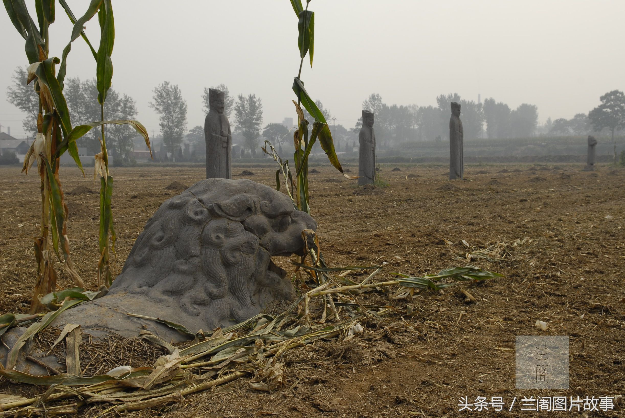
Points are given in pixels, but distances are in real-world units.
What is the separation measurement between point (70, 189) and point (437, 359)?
14.1 m

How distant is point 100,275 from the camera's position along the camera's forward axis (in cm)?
350

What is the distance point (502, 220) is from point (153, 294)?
599 centimetres

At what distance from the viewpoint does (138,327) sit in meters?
2.56

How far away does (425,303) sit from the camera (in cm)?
358

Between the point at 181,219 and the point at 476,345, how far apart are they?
2064 millimetres

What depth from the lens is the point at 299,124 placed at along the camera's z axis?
4082 millimetres

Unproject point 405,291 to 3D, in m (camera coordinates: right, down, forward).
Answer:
(0.77, 0.68, 3.74)

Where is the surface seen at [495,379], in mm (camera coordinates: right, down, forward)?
(917, 858, 2293)

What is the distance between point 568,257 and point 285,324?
327 centimetres

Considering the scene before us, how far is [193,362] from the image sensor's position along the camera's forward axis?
246 cm

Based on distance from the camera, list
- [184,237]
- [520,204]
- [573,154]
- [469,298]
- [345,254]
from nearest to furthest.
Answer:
[184,237] → [469,298] → [345,254] → [520,204] → [573,154]

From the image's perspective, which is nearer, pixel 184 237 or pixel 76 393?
pixel 76 393

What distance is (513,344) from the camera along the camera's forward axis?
2766 mm

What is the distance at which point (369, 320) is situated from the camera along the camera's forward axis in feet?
10.5

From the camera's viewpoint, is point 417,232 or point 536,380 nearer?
point 536,380

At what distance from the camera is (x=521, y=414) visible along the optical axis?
6.49 ft

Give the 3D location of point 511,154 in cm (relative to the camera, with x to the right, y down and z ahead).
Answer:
(2002, -546, 4594)

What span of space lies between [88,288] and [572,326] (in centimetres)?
392

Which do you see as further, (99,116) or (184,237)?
(99,116)

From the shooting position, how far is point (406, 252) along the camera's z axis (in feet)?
17.4

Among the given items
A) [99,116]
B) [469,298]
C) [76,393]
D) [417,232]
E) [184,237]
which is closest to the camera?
[76,393]

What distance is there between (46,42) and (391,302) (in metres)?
3.17
